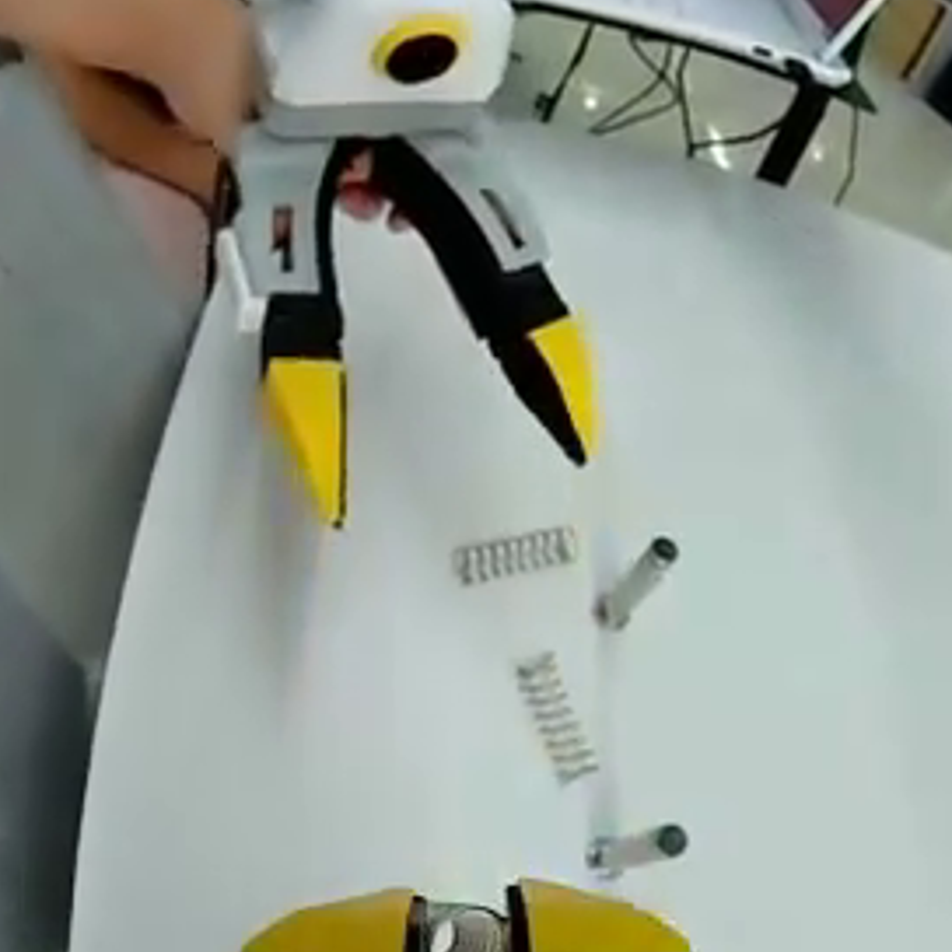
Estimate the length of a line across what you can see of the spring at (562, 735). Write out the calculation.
True size ~ 5.2 cm
Edge pixels: (531, 660), (580, 779)
Apparent size = sqrt((580 - 531)**2 + (779 - 660)**2) = 129 px
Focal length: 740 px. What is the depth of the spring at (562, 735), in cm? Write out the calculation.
Distance from the camera = focal length * true size / apparent size = 740 * 5.2 / 129 = 29.8 cm
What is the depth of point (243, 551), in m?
0.30
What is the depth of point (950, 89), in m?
2.96
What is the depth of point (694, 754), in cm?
28.9
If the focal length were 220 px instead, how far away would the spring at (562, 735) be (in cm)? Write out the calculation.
Distance from the camera = focal length * true size / apparent size = 220 * 5.2 / 129 = 8.9 cm
